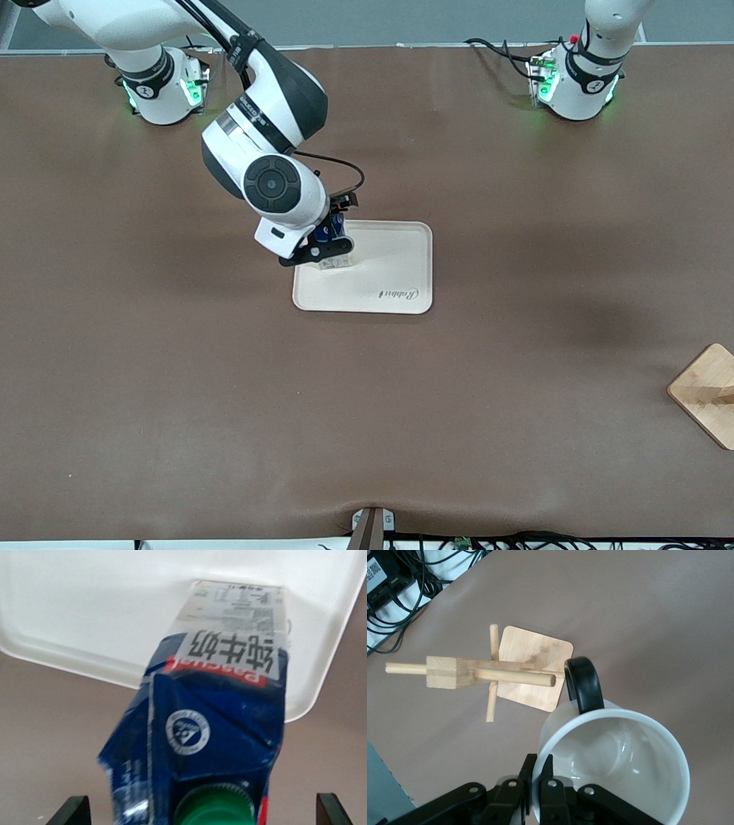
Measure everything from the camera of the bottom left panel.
Relative move from jaws to the milk located at (x=212, y=749)?
a: right: 0.004 metres, up: 0.028 metres, back: 0.015 metres
b: right: 0.004 metres, down: 0.028 metres, back: 0.015 metres
-> a
Looking through the gripper camera, what's the vertical distance between the gripper's aim line and the white tray located at (x=88, y=551)?
a: up: 0.130 metres
b: down: 0.130 metres
-> a
At what distance from the camera does the white tray located at (x=88, y=551) appear?
a: 0.155 metres
b: 0.300 metres
c: 0.583 metres
d: 1.131 metres
-> b
What side-to-side motion aligns the claw with the white tray located at (x=88, y=551)?
a: left: 0.098 metres
b: right: 0.098 metres
-> a
